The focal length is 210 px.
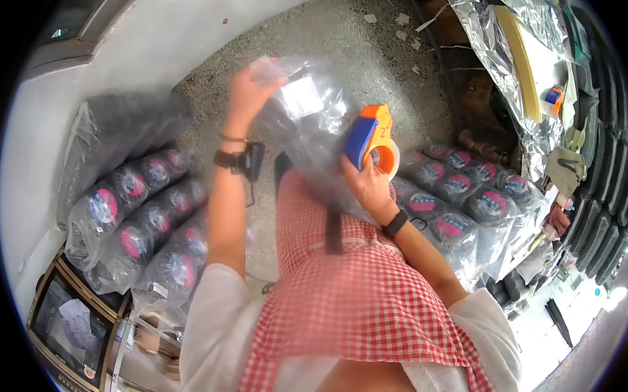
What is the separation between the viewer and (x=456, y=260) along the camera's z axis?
0.68 m

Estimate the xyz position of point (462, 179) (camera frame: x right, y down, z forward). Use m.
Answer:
(0.701, -0.082, 0.825)

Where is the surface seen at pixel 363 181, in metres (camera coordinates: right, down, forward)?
(0.091, -0.027, 0.388)

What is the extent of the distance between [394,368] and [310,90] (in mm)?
417

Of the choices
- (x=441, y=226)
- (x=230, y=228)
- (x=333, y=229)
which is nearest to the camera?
(x=230, y=228)

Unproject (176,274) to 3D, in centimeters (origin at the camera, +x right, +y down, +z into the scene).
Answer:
(-51.1, 28.7, 62.5)

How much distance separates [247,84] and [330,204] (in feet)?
1.02

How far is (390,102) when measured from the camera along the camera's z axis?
3.581ft

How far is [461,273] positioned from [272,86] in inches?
36.40

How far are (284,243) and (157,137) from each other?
0.82 meters

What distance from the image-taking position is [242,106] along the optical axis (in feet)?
0.95

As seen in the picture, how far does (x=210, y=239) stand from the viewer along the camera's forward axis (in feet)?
0.99

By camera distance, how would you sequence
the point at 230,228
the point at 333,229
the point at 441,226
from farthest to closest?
the point at 441,226, the point at 333,229, the point at 230,228

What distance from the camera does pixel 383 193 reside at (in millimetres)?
400

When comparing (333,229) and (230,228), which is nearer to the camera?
(230,228)

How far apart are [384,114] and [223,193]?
31.9 centimetres

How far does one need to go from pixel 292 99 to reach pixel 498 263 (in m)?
1.15

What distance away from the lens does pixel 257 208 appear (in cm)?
136.1

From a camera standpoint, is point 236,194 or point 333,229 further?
point 333,229

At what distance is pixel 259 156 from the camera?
36.7cm

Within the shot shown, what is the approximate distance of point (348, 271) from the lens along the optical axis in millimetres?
240

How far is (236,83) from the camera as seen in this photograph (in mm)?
276
